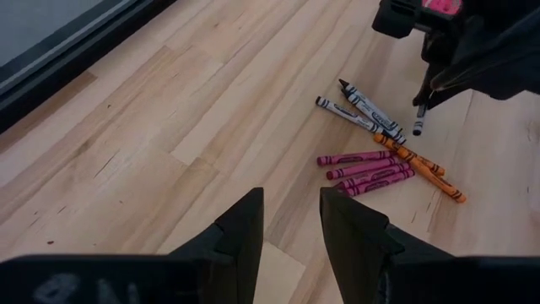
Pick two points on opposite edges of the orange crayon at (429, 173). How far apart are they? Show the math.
Actual span ≈ 11.1 cm
Opposite edges: (377, 134), (465, 199)
Span in the image = √((465 − 377)² + (199 − 134)²) = 109 px
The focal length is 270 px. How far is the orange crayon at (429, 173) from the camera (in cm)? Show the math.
Distance from the camera = focal length × actual span / span in the image = 270 × 11.1 / 109 = 27.5 cm
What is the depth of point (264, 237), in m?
0.240
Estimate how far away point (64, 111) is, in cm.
26.2
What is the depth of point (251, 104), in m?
0.298
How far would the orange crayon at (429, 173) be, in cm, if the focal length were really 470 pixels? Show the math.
Distance from the camera = focal length × actual span / span in the image = 470 × 11.1 / 109 = 47.9 cm
